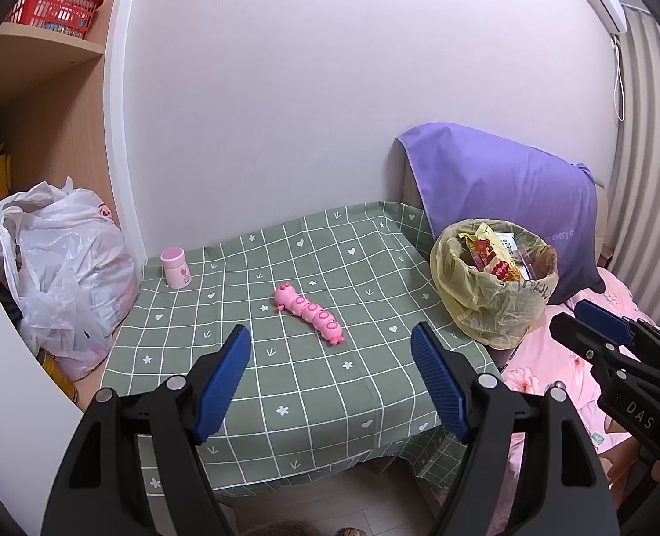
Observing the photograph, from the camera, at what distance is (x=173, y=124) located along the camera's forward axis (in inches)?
15.72

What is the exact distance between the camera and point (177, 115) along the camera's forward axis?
15.47 inches

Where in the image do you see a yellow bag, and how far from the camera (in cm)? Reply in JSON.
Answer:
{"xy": [493, 289], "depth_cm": 33.7}

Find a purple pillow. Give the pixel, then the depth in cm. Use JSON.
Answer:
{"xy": [504, 192], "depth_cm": 52.7}

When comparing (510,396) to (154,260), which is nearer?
(510,396)

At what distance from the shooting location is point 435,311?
44.6cm

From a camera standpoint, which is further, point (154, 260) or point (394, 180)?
point (394, 180)

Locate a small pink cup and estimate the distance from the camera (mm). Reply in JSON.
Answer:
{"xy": [175, 268], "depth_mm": 448}

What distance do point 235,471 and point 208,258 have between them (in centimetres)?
43.0

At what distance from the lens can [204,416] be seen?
2.59 inches

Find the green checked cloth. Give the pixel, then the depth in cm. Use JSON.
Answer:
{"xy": [299, 376], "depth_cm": 33.4}

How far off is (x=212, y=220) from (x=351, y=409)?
1.485ft

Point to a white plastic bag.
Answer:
[60, 271]

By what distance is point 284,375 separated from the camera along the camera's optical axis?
1.090 feet

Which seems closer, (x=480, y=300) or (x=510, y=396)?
(x=510, y=396)

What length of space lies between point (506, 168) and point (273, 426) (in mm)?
704

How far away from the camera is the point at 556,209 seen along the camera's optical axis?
0.626 m

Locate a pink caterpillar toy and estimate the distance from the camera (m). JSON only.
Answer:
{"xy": [309, 313], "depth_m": 0.410}

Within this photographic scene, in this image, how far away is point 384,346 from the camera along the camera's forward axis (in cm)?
38.4

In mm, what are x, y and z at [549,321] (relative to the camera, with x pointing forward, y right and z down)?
(614, 674, 169)

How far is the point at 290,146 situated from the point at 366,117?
0.569 ft

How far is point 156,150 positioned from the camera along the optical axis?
0.413 meters

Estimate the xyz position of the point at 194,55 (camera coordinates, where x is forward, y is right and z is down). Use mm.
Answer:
(337, -251, -393)
